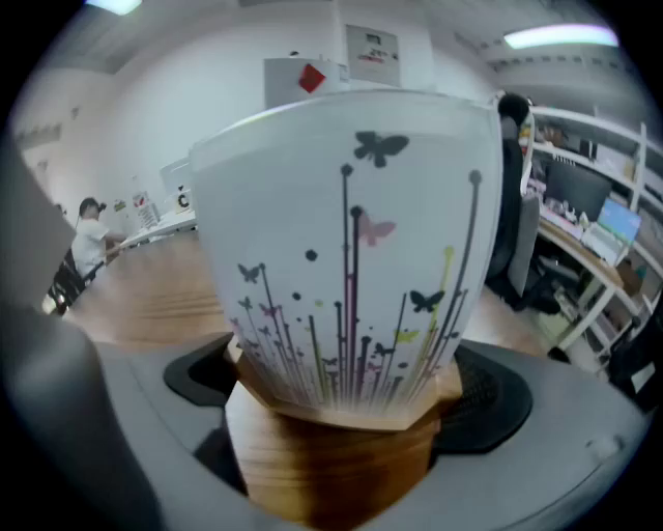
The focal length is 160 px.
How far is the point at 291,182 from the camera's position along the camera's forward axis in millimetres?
43

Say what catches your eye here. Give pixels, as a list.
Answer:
- card holder [351,238]
